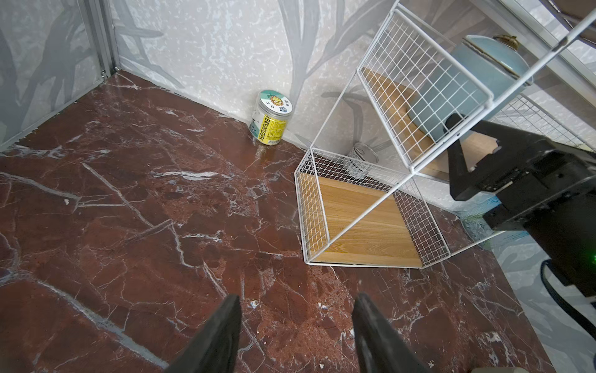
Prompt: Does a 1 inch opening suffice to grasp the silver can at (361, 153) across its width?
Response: No.

